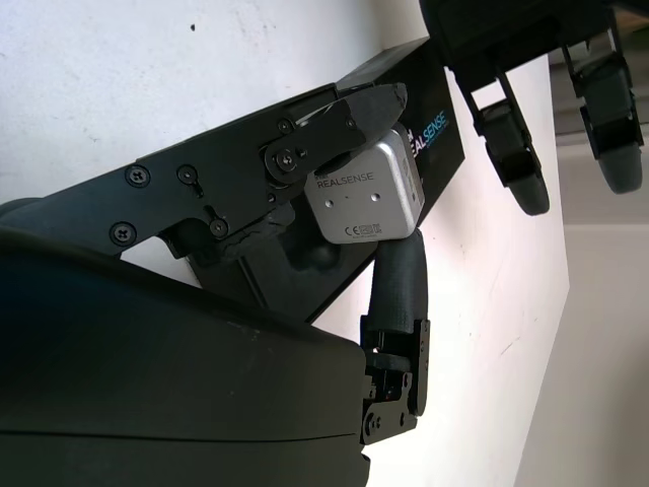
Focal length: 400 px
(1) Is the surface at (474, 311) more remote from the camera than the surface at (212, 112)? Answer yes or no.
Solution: yes
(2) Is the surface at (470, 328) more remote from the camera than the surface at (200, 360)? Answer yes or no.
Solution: yes
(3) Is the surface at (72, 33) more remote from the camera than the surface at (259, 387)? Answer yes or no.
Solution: yes
